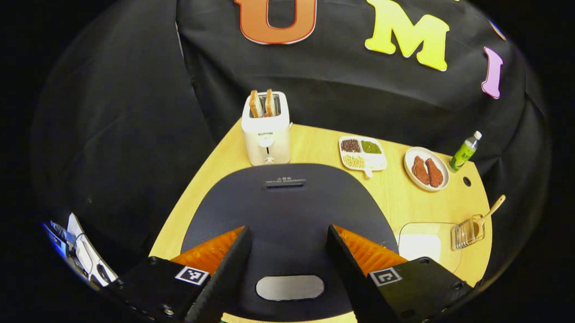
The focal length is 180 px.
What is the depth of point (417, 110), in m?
0.54
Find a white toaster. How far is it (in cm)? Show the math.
Location: (266, 130)
Opposite edges: (242, 130), (290, 126)
Span in pixels = √((290 - 242)² + (130 - 126)²) = 48 px
Actual span ≈ 10.8 cm
Distance = focal length · actual span / span in pixels = 180 · 10.8 / 48 = 40.5 cm
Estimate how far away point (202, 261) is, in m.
0.08
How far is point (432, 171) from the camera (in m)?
0.46
